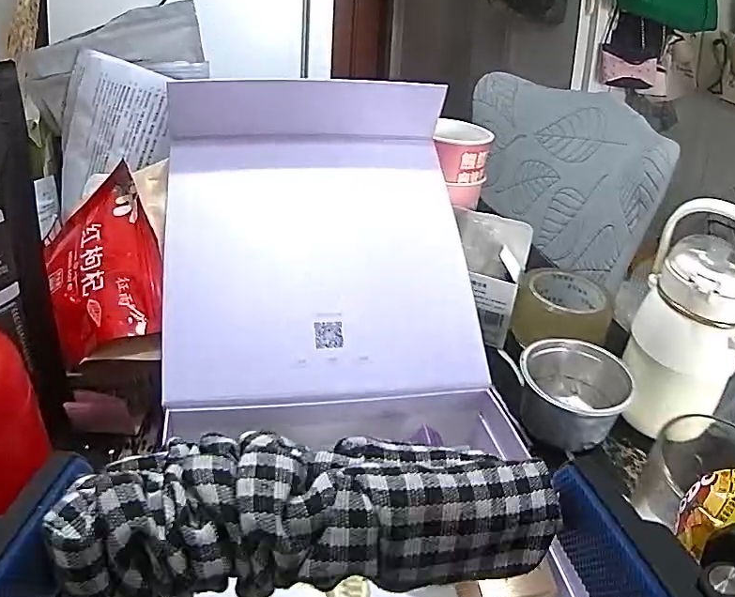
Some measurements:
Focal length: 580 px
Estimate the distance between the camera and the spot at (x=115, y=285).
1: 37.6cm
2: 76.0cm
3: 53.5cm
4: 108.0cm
1: 37.6cm
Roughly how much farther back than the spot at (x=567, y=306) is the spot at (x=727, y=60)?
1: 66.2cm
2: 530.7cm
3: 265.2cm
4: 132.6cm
4: 132.6cm
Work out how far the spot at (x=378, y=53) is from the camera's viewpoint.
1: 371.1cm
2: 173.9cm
1: 371.1cm
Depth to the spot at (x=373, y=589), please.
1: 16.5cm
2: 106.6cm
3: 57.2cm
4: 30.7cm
4: 30.7cm
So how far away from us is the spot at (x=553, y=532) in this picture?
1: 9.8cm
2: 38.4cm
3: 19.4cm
1: 9.8cm
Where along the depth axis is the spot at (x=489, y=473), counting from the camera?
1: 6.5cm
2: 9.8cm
2: 9.8cm
